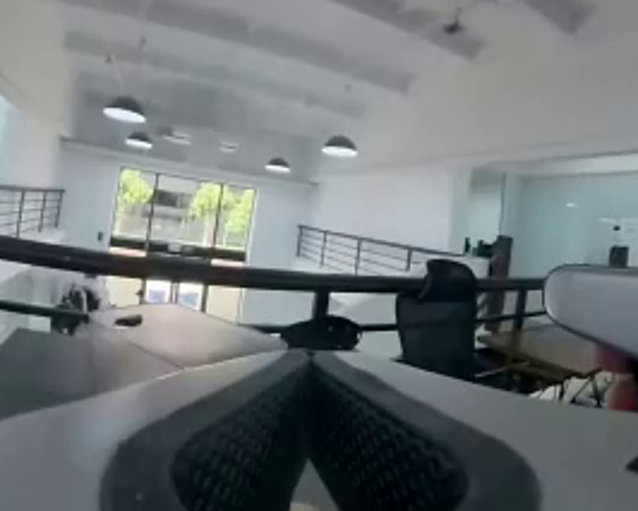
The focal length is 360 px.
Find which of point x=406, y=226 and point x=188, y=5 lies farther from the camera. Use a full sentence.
Seen from the camera, of point x=406, y=226 and point x=188, y=5 the further one is point x=406, y=226.
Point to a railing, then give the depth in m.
x=15, y=250, 0.98 meters
